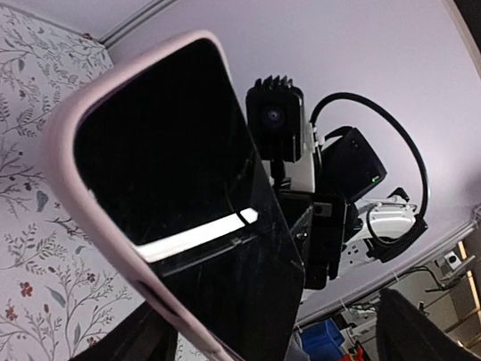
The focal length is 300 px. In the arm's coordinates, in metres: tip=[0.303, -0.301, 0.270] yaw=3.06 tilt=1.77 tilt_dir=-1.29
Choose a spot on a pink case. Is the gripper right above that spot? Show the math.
Pink case: at (61, 171)
Spot straight below the gripper: (232, 327)
Gap right in the image: about -0.064 m
Gap up in the image: about -0.045 m (measured parallel to the ground, though from here the point appears above the landing spot)
Image right, in the arm's axes = (cos(yaw), sin(yaw)) = (cos(3.06), sin(3.06)) = (-0.997, 0.082)
Image up, in the arm's axes = (-sin(yaw), cos(yaw)) = (-0.082, -0.997)
Move = gap right * image right + gap up * image up = -0.064 * (-0.997, 0.082) + (-0.045) * (-0.082, -0.997) = (0.067, 0.040) m
Target = tip + move = (0.303, -0.301) + (0.067, 0.040) = (0.370, -0.261) m
Length of the move = sqrt(0.067^2 + 0.040^2) = 0.078 m
Lined up (within 0.02 m)? 0.078 >= 0.02, so no
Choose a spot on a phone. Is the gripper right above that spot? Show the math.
Phone: at (154, 165)
Spot straight below the gripper: (232, 327)
Gap right in the image: about -0.058 m
Gap up in the image: about -0.023 m (measured parallel to the ground, though from here the point appears above the landing spot)
Image right, in the arm's axes = (cos(yaw), sin(yaw)) = (cos(3.06), sin(3.06)) = (-0.997, 0.082)
Image up, in the arm's axes = (-sin(yaw), cos(yaw)) = (-0.082, -0.997)
Move = gap right * image right + gap up * image up = -0.058 * (-0.997, 0.082) + (-0.023) * (-0.082, -0.997) = (0.060, 0.018) m
Target = tip + move = (0.303, -0.301) + (0.060, 0.018) = (0.363, -0.283) m
Length of the move = sqrt(0.060^2 + 0.018^2) = 0.063 m
Lined up (within 0.02 m)? 0.063 >= 0.02, so no
